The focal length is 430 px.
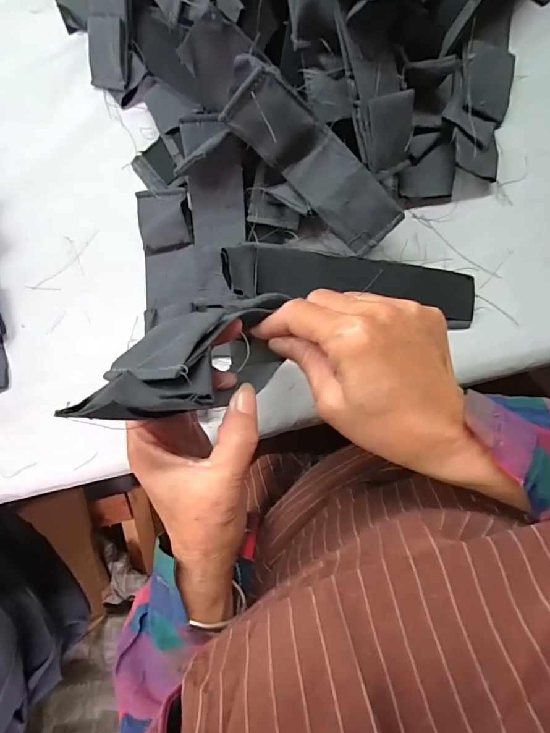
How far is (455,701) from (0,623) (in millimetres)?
781

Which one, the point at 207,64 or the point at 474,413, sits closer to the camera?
the point at 474,413

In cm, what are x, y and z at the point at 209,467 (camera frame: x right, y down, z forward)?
(-3.3, 5.1, 21.8)

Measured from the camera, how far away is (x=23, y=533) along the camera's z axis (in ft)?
2.68

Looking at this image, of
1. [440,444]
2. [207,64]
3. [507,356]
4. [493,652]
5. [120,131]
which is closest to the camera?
[493,652]

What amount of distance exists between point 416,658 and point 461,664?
0.02 metres

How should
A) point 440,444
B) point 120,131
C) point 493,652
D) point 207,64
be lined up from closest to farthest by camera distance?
point 493,652 → point 440,444 → point 207,64 → point 120,131

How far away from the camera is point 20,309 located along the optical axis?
16.45 inches

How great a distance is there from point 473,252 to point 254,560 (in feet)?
1.05

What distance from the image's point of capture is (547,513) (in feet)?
0.71

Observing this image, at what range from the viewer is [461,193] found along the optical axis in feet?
1.18

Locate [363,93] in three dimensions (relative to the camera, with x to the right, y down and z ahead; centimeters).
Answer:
(6.0, -18.6, 29.5)

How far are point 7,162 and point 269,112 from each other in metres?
0.29

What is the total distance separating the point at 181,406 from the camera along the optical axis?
0.640ft

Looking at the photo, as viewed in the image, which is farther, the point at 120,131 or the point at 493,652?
the point at 120,131

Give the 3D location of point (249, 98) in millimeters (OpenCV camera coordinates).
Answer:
(-17, -179, 289)

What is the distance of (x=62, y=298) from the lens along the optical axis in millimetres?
410

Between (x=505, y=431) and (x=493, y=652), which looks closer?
(x=493, y=652)

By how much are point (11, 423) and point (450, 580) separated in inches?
15.77

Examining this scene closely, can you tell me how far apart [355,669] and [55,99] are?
0.51 m

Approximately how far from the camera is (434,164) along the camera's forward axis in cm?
35.4

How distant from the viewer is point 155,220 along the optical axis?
373 mm

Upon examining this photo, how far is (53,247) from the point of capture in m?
0.41
